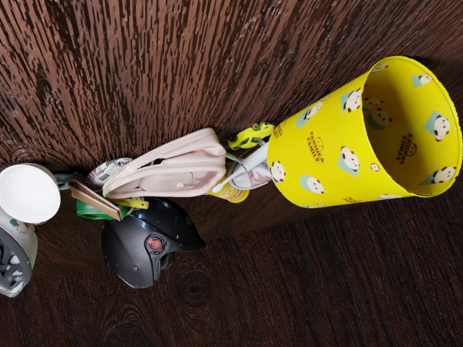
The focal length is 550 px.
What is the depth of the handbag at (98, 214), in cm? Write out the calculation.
Opposite edges: (75, 205), (130, 212)
Actual size parallel to the image plane ≈ 12.5 cm
Apparent size = √((130 − 75)² + (212 − 205)²) = 55 px
Distance from the camera = focal length × actual size ÷ apparent size = 550 × 12.5 ÷ 55 = 125.0 cm
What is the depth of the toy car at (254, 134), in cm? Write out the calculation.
Opposite edges: (229, 148), (274, 124)
Actual size parallel to the image plane ≈ 10.0 cm
Apparent size = √((274 − 229)² + (148 − 124)²) = 51 px
Distance from the camera = focal length × actual size ÷ apparent size = 550 × 10.0 ÷ 51 = 107.8 cm
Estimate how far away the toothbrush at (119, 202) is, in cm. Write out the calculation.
Opposite edges: (73, 197), (148, 204)
Actual size parallel to the image plane ≈ 15.7 cm
Apparent size = √((148 − 73)² + (204 − 197)²) = 75 px
Distance from the camera = focal length × actual size ÷ apparent size = 550 × 15.7 ÷ 75 = 115.1 cm
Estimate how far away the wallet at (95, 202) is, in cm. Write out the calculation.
Opposite edges: (67, 184), (122, 214)
Actual size parallel to the image plane ≈ 12.4 cm
Apparent size = √((122 − 67)² + (214 − 184)²) = 63 px
Distance from the camera = focal length × actual size ÷ apparent size = 550 × 12.4 ÷ 63 = 108.3 cm
